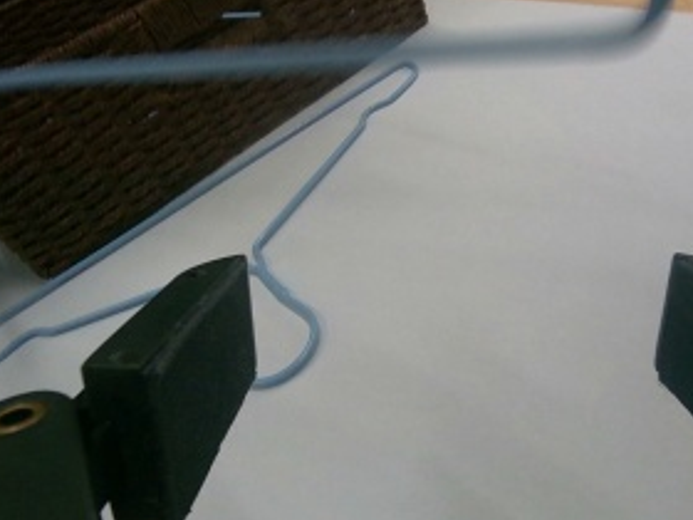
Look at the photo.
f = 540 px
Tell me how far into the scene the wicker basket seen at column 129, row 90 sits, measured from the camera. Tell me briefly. 365 millimeters.
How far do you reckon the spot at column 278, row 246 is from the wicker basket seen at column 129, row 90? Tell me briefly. 147 millimeters
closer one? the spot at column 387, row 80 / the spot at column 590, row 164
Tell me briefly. That's the spot at column 590, row 164.
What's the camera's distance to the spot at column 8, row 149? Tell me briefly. 344 millimeters or so.
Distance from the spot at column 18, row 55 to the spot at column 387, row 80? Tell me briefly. It comes to 354 millimeters.
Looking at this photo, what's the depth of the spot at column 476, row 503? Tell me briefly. I'd estimate 185 millimeters.
